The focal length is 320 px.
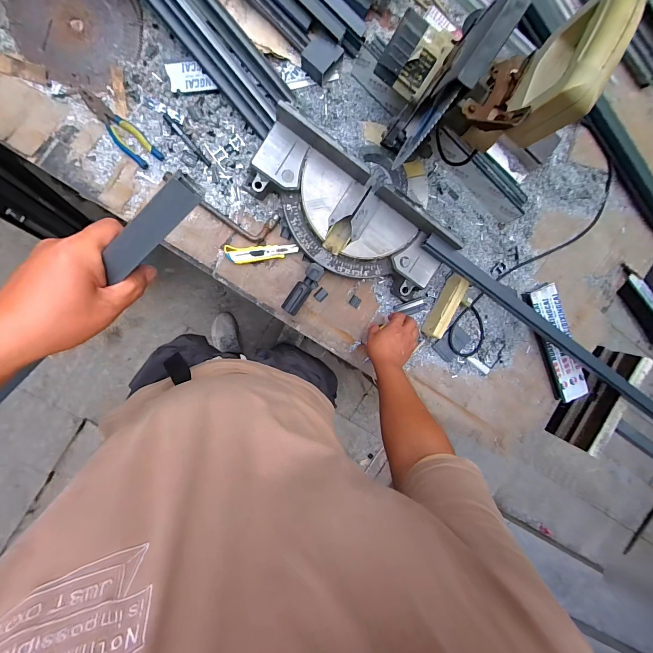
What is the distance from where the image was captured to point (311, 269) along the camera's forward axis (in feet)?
2.341

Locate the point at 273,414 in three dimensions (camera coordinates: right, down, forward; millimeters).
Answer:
(-62, 103, 374)

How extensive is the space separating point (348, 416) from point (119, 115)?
4.673 ft

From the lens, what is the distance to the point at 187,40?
2.178ft

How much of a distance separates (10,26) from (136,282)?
0.782m

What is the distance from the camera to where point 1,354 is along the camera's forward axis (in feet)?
0.820

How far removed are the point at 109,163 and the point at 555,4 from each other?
1136mm

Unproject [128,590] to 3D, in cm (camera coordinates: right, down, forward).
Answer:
(-11.6, 15.4, 18.7)

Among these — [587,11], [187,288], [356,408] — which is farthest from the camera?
[356,408]

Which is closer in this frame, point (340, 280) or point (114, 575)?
point (114, 575)

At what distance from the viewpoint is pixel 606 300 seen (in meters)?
0.960

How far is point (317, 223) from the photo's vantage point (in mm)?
696

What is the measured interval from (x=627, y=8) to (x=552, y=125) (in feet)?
0.353

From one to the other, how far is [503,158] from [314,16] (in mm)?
542

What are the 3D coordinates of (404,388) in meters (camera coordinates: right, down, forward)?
(0.146, 0.116, 0.604)

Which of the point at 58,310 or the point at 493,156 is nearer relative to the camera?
the point at 58,310

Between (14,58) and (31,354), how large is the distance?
78.3 cm

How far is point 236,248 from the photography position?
2.423 ft

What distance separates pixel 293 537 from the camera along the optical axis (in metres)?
0.241

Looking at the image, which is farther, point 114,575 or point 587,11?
point 587,11

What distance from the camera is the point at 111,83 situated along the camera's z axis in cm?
68.1

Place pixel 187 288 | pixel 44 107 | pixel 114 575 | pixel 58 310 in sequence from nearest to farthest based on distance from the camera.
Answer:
pixel 114 575 → pixel 58 310 → pixel 44 107 → pixel 187 288

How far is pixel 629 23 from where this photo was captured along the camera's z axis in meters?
0.313
